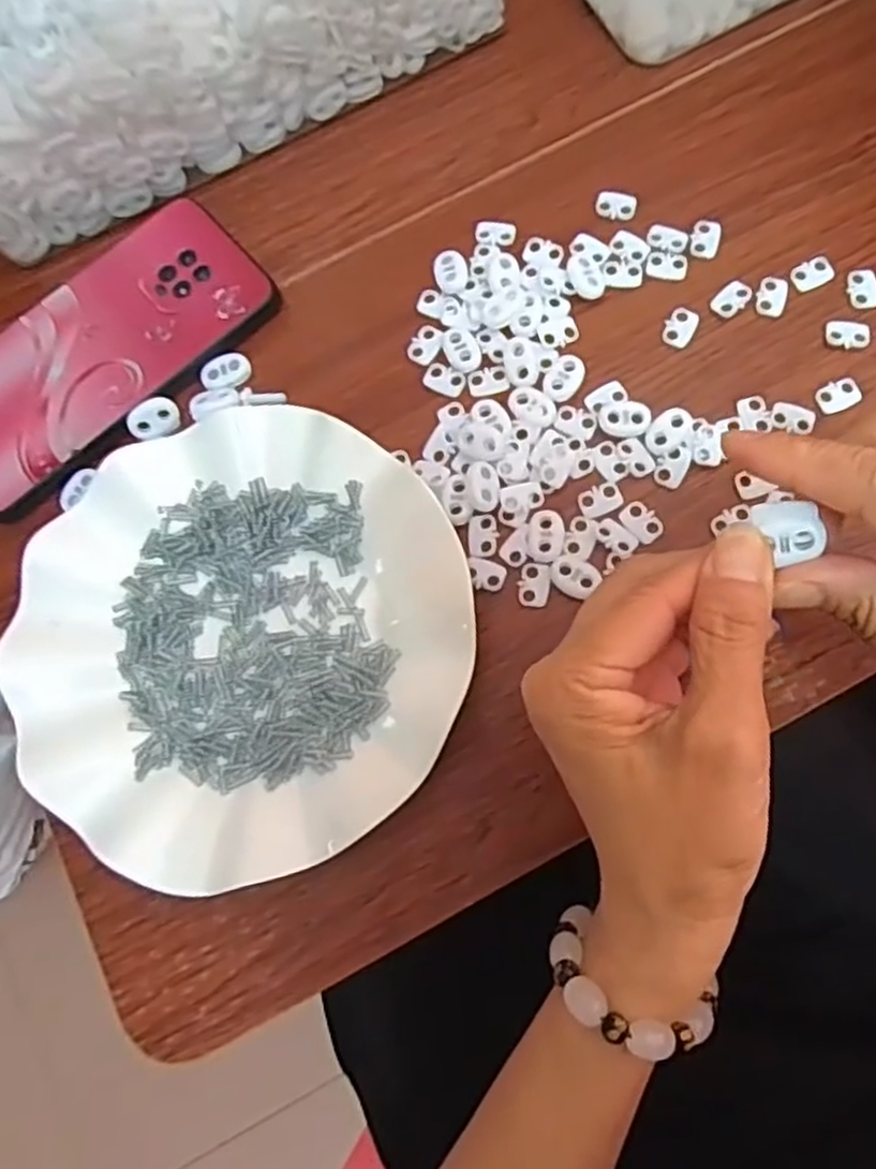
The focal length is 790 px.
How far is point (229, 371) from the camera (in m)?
0.361
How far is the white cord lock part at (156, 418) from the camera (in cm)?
35.6
